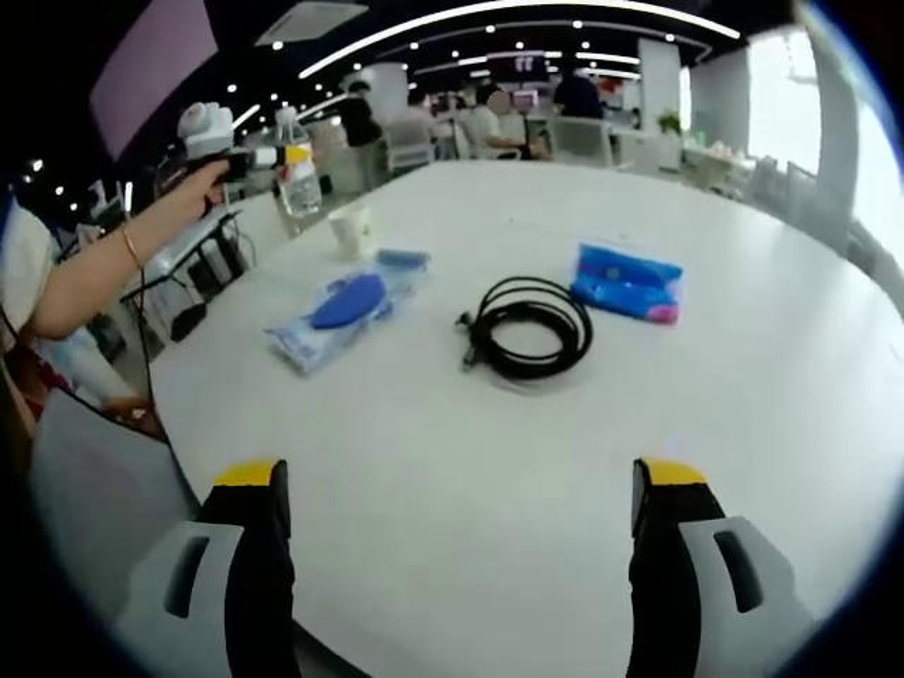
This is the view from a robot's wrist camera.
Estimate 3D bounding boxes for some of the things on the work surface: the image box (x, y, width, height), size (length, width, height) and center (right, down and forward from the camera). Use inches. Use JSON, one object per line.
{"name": "coiled black cable", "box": [456, 277, 137, 103], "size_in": [6.2, 4.7, 0.7], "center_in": [3.2, -0.9, 11.3]}

